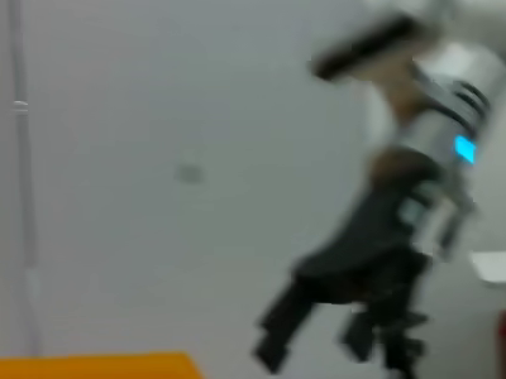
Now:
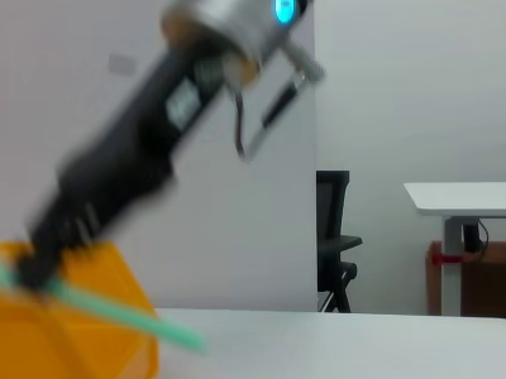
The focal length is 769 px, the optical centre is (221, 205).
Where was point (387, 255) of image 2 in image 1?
[456, 327]
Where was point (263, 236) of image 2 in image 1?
[326, 330]
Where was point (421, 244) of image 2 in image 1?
[491, 315]
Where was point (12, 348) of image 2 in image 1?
out of view
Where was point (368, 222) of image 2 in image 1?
[434, 294]
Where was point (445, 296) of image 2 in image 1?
out of view
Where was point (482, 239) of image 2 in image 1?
out of view
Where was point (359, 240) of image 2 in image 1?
[425, 317]
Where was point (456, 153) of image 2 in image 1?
out of view
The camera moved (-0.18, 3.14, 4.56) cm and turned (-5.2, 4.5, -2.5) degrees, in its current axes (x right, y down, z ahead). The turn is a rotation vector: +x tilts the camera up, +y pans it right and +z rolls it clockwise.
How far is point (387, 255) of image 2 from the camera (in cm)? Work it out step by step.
Match in image 1: (456, 327)
Lens distortion: small
Corrected for the turn = (456, 327) rotated by (5.2, -4.5, 2.5) degrees = (385, 263)
Parallax in y = 263 - 255 = 8 px, too small to triangulate
Depth ≈ 263.1 cm
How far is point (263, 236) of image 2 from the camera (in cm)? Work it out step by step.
Match in image 1: (326, 330)
Lens distortion: small
Corrected for the turn = (326, 330) rotated by (5.2, -4.5, 2.5) degrees = (260, 262)
Parallax in y = 262 - 236 = 26 px
Pixels from centre = 262 - 205 = 57 px
Depth = (focal length × move down - pixels from centre × move ahead) / parallax = (769 × 3.14 - 57 × 4.56) / 26 = (2414.66 - 259.92) / 26 = 2154.74 / 26 = 82.9 cm
